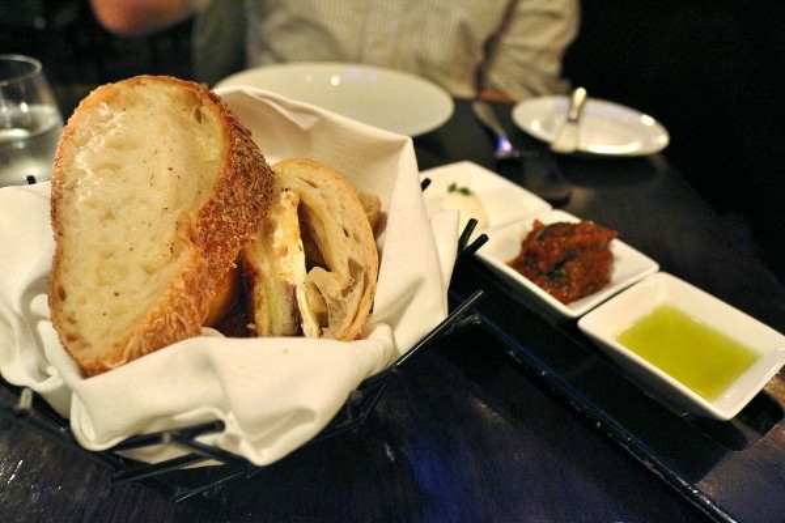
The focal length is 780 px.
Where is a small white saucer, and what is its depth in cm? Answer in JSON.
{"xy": [594, 126], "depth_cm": 73.6}
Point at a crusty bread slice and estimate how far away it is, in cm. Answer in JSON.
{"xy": [147, 217], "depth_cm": 38.8}
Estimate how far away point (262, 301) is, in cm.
37.0
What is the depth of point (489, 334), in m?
0.457
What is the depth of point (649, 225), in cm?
59.8
